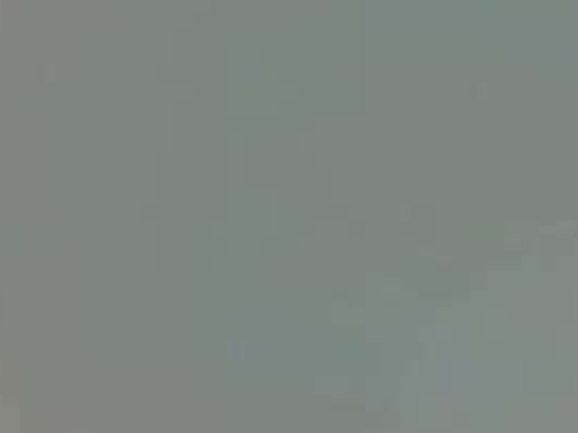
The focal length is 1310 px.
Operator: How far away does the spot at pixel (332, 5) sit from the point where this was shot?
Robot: roughly 48.3 cm
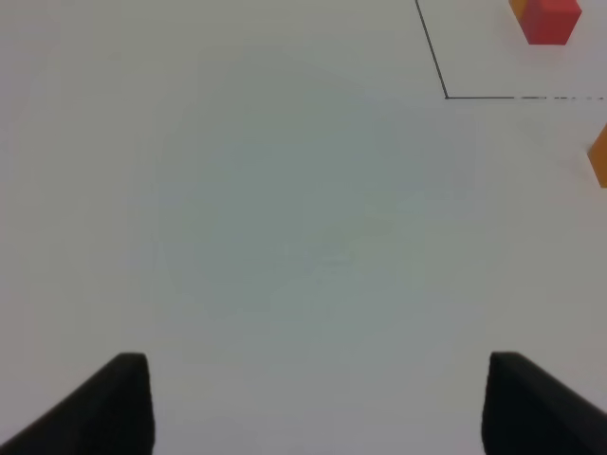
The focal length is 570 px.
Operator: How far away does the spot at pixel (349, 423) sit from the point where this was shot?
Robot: roughly 34.2 cm
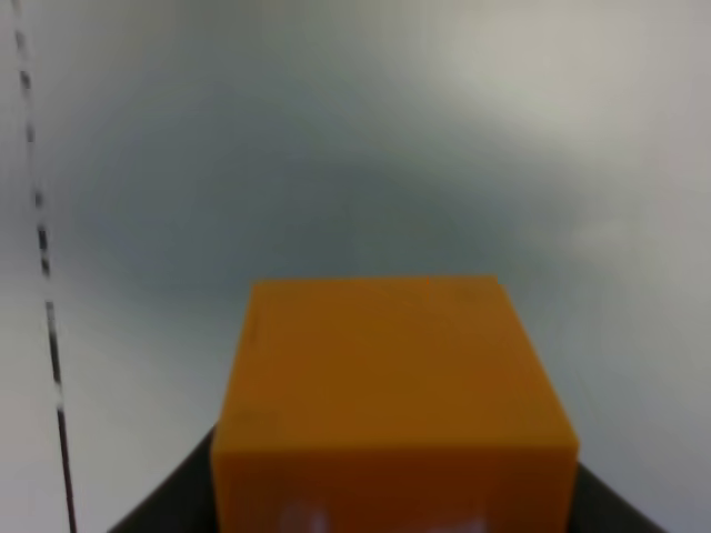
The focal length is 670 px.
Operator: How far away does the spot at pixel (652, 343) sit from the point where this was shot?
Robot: roughly 20.6 cm
